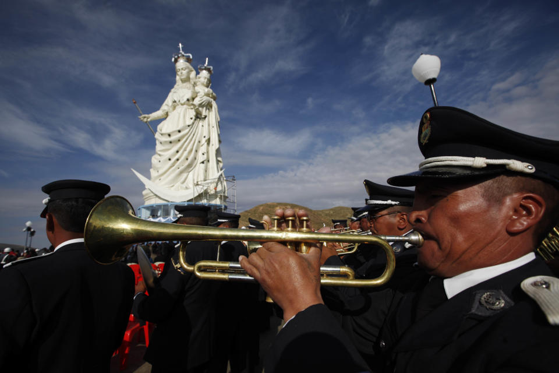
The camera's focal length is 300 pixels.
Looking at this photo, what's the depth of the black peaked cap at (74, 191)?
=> 1.139 m
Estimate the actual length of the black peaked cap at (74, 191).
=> 0.260 m
